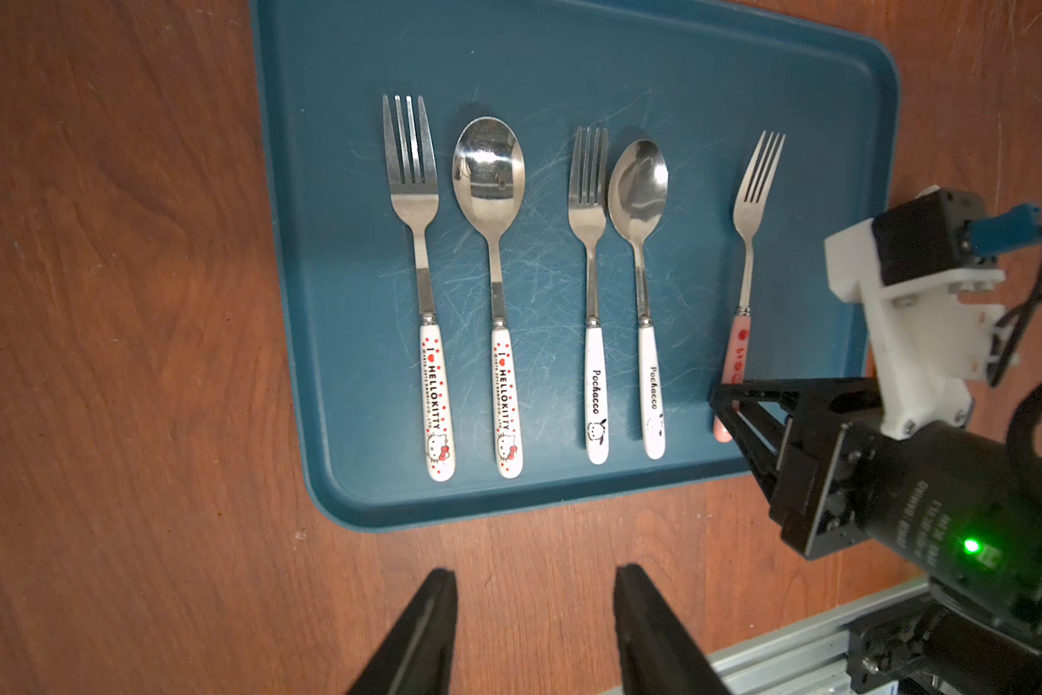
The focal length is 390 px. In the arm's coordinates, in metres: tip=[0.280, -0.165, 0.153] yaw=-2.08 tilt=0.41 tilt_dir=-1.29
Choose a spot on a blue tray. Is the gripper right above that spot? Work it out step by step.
Blue tray: at (692, 73)
Spot straight below the gripper: (473, 400)
Offset right in the image ~ 0.133 m
Offset up in the image ~ 0.174 m
Image right, in the arm's axes = (cos(yaw), sin(yaw)) = (cos(-2.08), sin(-2.08)) = (-0.487, -0.873)
Image up, in the arm's axes = (-sin(yaw), cos(yaw)) = (0.873, -0.487)
Move = offset right * image right + offset up * image up = 0.133 * (-0.487, -0.873) + 0.174 * (0.873, -0.487) = (0.087, -0.201) m
New position = tip + move = (0.280, -0.165) + (0.087, -0.201) = (0.367, -0.366) m
Length of the move = sqrt(0.087**2 + (-0.201)**2) = 0.219 m
Lined up (within 0.02 m)? 0.219 >= 0.02, so no
